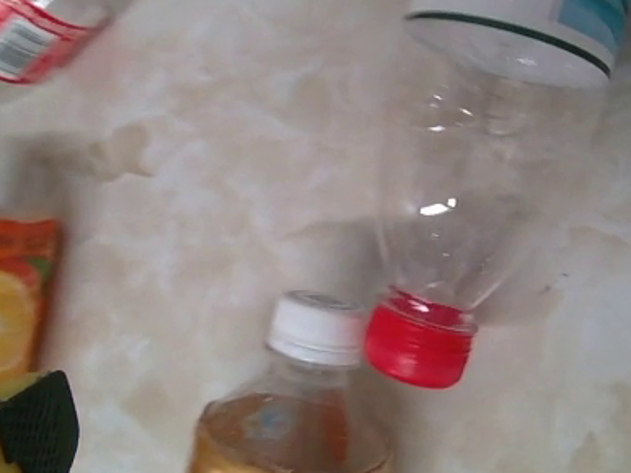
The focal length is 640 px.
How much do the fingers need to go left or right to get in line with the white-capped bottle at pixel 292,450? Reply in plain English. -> To be in line with the white-capped bottle at pixel 292,450, the fingertips should slide 0.024 metres left.
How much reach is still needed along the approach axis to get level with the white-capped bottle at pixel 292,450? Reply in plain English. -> The approach-axis offset between the TCP and the white-capped bottle at pixel 292,450 is 0.062 metres.
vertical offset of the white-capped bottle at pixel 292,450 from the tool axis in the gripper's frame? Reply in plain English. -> On the wrist cam picture, the white-capped bottle at pixel 292,450 is away from where the fingers aim, vertically, by 0.084 metres down.
